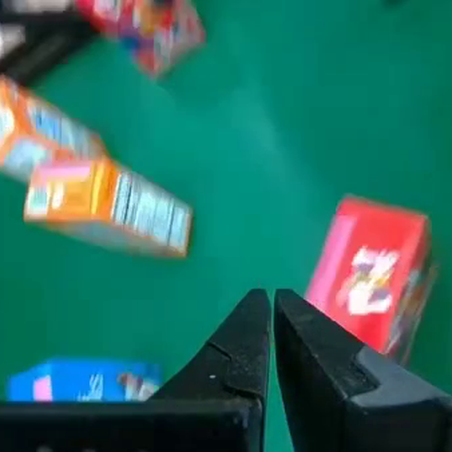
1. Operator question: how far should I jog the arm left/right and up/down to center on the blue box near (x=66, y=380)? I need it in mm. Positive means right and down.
[-122, 129]
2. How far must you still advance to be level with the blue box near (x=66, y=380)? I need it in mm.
135
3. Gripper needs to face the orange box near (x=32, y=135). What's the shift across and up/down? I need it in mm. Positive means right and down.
[-188, -8]
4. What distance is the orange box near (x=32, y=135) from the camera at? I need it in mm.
374
